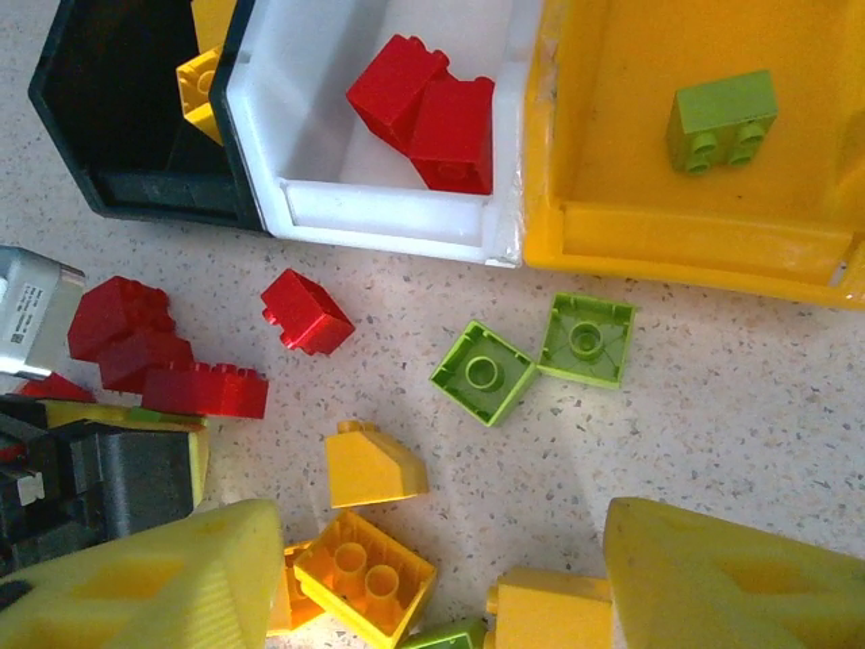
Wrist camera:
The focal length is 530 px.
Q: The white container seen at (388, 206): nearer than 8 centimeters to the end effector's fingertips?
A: nope
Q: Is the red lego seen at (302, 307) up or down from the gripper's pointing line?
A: down
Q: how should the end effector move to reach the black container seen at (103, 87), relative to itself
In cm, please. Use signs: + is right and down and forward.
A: (-17.6, -6.5, +23.4)
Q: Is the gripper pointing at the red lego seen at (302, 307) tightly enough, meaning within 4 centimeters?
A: nope
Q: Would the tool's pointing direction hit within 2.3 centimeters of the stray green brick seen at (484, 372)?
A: nope
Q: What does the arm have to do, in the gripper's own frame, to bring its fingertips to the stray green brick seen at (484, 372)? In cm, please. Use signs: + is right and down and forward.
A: (+1.8, +3.9, +11.9)
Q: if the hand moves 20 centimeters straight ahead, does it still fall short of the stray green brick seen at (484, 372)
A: nope
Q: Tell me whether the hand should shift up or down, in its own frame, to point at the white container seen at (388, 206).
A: up
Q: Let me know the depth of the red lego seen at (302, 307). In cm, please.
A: 23.4
